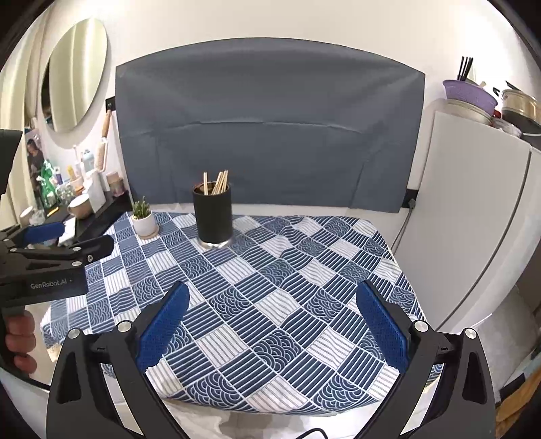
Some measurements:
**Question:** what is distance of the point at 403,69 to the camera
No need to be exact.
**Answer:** around 18 in

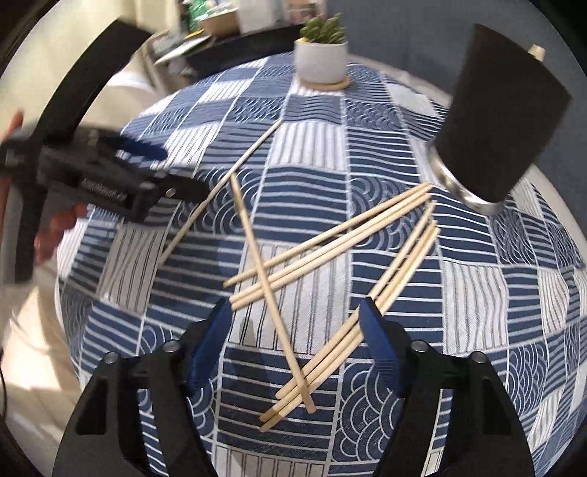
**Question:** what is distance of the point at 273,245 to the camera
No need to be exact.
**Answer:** around 6 in

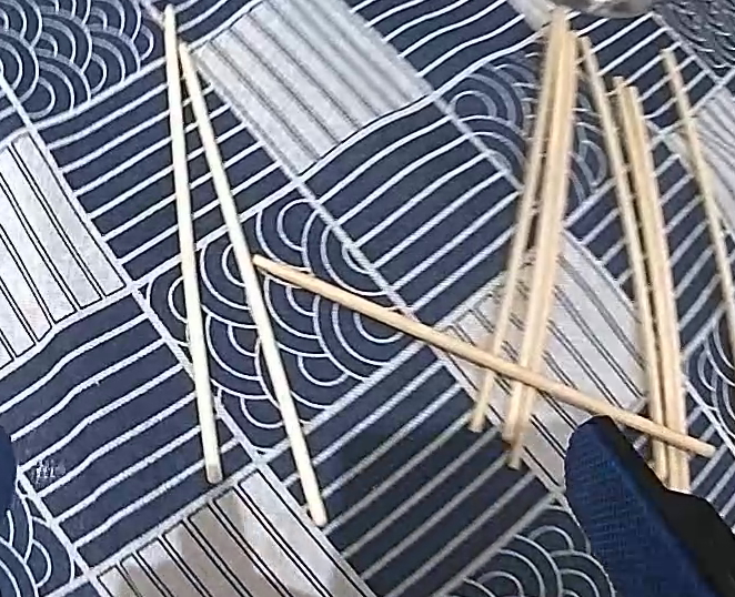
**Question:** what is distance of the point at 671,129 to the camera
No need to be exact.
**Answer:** around 12 in

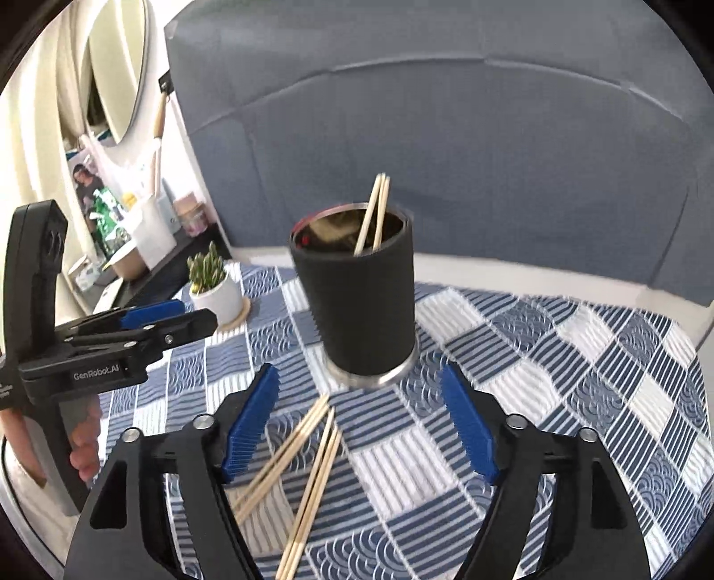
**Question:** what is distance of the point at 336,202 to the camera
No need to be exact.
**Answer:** around 17 in

